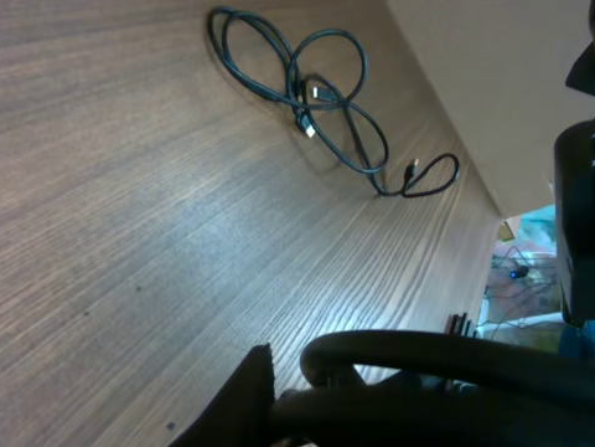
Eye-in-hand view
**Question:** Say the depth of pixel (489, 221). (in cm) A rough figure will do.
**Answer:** 80 cm.

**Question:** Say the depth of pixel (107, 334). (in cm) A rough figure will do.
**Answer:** 25 cm.

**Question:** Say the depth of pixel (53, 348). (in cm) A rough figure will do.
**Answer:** 23 cm.

